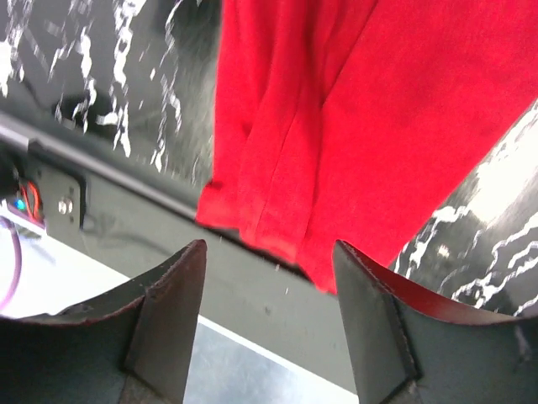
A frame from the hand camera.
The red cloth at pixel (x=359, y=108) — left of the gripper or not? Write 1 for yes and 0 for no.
0

